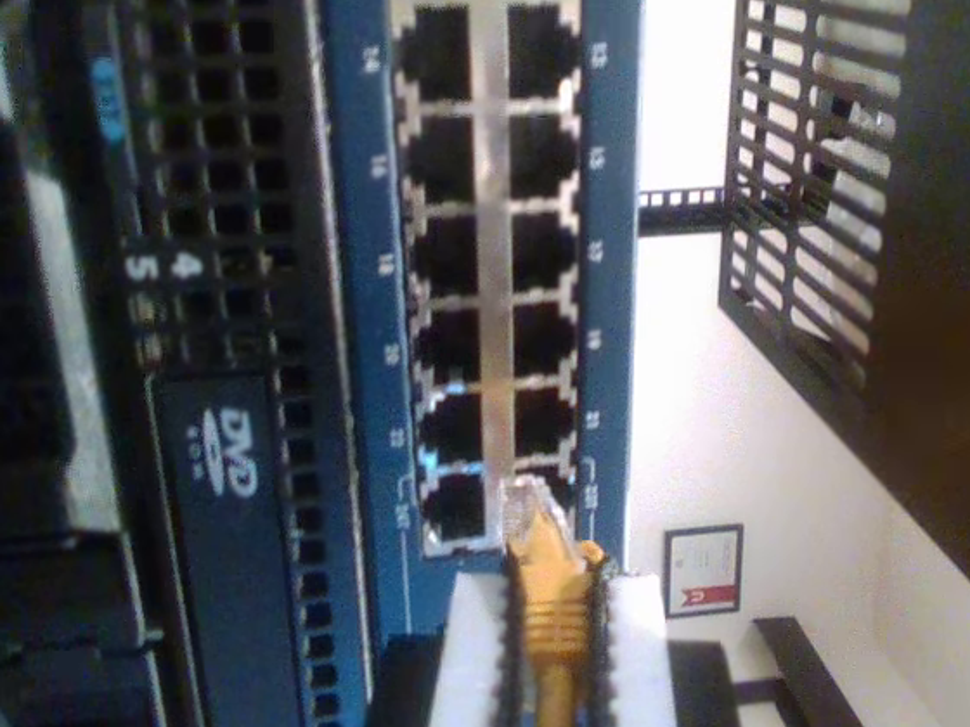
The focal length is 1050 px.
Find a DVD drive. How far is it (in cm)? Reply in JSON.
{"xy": [236, 513], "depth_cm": 15.2}
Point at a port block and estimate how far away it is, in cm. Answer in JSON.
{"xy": [489, 269], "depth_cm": 15.6}
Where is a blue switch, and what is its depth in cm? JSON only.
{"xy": [376, 400], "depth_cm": 16.0}
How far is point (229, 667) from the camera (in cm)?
16.1
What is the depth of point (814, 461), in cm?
445.5
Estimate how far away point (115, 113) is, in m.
0.127
